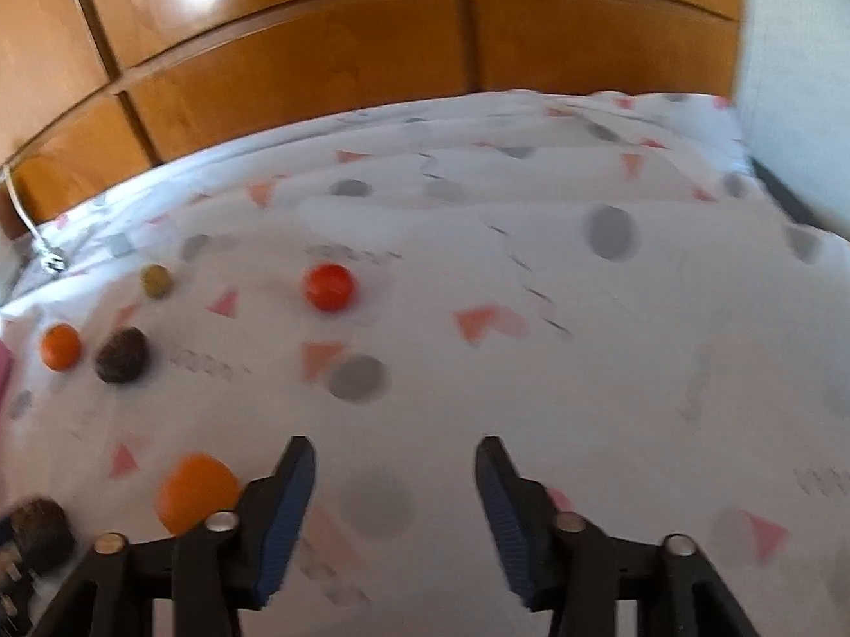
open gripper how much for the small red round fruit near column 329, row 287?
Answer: It's about 3.1 centimeters across.
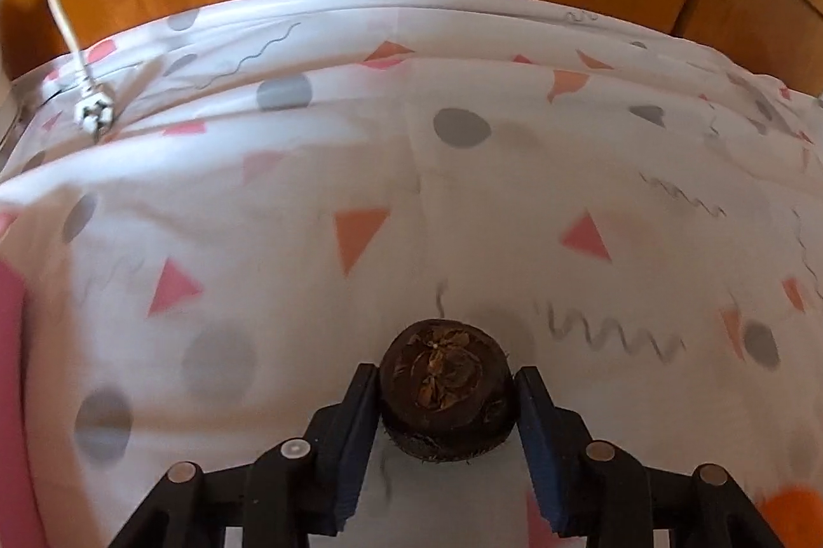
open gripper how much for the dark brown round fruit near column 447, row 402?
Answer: It's about 3.6 centimeters across.
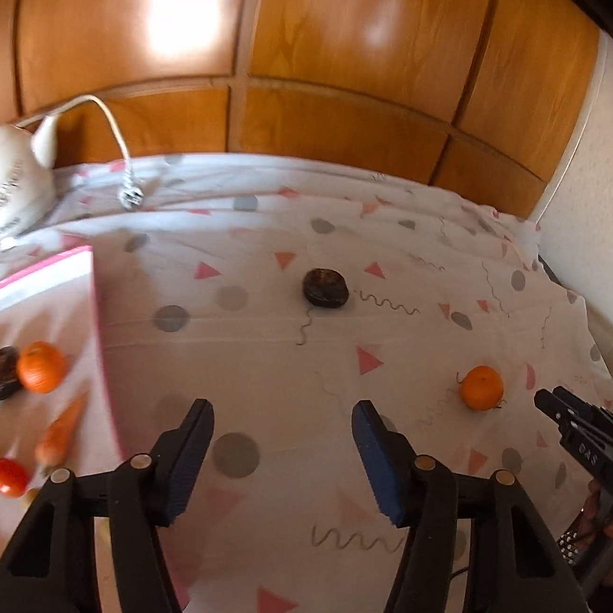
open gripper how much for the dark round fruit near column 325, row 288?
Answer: It's about 4.2 centimeters across.
